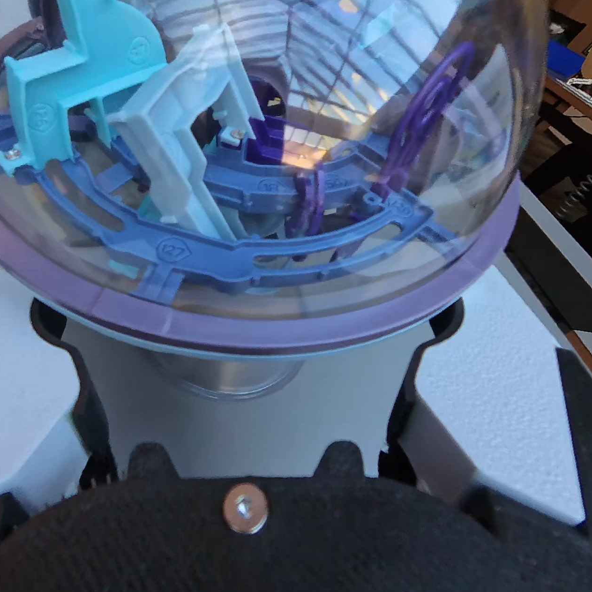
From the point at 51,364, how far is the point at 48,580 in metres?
0.04

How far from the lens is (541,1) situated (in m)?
0.08

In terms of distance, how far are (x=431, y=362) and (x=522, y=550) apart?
0.101 feet

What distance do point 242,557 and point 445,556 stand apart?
0.97 inches

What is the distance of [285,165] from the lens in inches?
2.84

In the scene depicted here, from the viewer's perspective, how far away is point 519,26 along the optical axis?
8.0 cm

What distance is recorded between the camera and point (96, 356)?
0.564 ft

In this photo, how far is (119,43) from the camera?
0.06 m

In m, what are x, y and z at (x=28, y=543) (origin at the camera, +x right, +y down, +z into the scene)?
(-0.034, 0.030, 0.048)

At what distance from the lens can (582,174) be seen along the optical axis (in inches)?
67.93

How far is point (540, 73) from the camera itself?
0.09 meters

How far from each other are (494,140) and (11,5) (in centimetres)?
10.5

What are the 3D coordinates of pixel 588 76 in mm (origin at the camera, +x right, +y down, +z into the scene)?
(1327, -1030, 1790)

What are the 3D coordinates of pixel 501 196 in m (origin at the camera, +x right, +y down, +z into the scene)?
(0.048, -0.025, 0.094)

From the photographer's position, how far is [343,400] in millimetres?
225

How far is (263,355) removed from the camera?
7.9 cm

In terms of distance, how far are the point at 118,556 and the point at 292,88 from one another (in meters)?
0.08
